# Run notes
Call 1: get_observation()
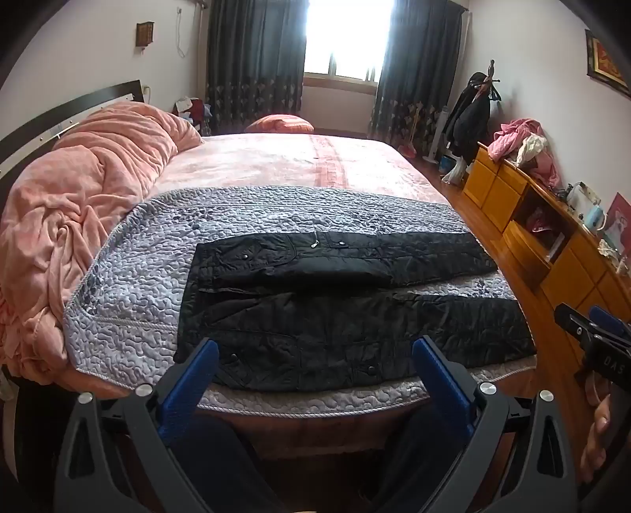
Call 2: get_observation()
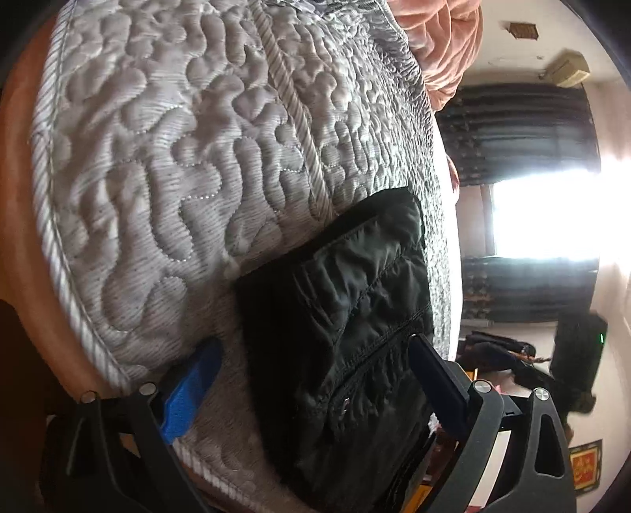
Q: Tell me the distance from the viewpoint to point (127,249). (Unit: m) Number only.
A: 0.065
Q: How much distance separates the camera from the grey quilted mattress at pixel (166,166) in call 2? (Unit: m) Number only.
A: 0.075
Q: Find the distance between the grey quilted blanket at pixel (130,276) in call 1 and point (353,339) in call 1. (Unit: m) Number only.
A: 0.574
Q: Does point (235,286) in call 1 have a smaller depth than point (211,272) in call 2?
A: No.
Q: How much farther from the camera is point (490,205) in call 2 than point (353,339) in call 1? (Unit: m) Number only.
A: 2.134
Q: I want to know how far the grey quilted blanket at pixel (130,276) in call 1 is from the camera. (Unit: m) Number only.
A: 0.498
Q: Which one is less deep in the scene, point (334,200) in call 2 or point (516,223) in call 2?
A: point (334,200) in call 2
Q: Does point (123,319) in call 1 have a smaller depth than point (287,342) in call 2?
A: No.
